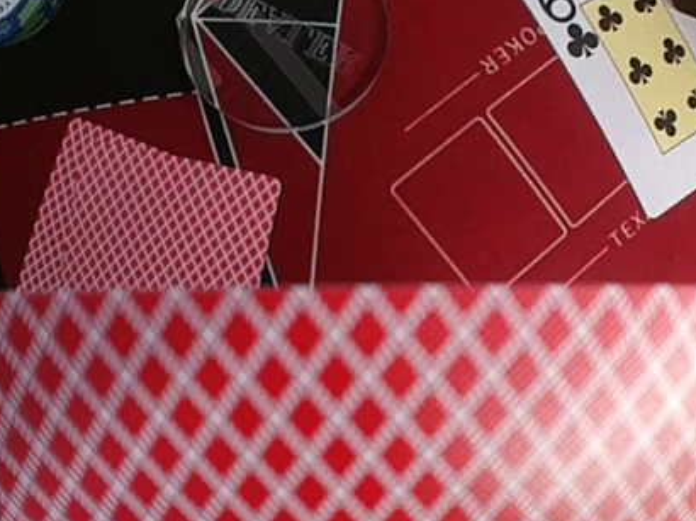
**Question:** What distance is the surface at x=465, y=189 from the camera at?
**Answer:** Around 16.7cm.

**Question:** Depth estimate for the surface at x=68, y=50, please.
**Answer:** 15.9cm.

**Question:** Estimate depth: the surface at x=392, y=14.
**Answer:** Approximately 16.1cm.

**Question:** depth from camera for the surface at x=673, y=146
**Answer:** Maybe 16.7cm.

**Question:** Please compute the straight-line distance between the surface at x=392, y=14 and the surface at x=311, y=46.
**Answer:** Around 2.7cm, point to point.

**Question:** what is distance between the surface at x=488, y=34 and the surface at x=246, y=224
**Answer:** Estimated: 9.2cm.

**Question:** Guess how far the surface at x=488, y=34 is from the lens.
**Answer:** 16.2cm or so.

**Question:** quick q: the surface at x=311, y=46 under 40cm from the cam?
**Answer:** yes

